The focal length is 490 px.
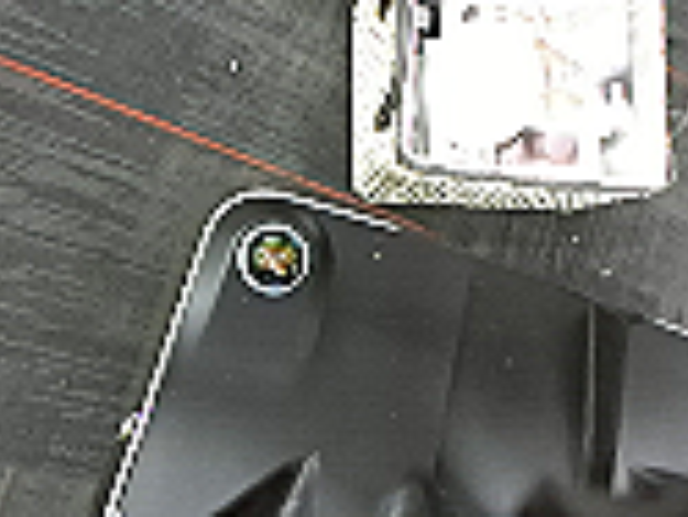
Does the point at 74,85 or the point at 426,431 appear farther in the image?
the point at 74,85

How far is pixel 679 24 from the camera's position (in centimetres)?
86.3

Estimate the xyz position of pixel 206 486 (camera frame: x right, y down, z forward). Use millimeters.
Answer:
(-97, 163, 353)

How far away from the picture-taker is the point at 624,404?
1.528 feet

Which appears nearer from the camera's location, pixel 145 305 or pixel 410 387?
pixel 410 387

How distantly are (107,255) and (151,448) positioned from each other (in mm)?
329

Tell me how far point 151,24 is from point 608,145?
63.8cm

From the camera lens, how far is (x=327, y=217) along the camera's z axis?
411mm

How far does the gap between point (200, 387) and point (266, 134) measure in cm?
39.9

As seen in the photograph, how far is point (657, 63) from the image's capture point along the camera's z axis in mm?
628

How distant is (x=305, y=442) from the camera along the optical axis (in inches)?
14.84

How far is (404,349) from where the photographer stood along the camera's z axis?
1.355 feet

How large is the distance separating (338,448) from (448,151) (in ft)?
1.31

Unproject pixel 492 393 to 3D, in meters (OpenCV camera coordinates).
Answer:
(0.144, 0.131, 0.466)

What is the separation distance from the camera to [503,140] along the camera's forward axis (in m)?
0.61

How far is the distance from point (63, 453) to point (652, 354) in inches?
26.07

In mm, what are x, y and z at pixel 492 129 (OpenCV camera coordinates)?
(181, -157, 593)

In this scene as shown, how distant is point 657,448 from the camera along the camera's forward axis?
0.47 m

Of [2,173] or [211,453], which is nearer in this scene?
[211,453]

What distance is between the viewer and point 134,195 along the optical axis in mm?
620

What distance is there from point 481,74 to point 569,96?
0.462 ft
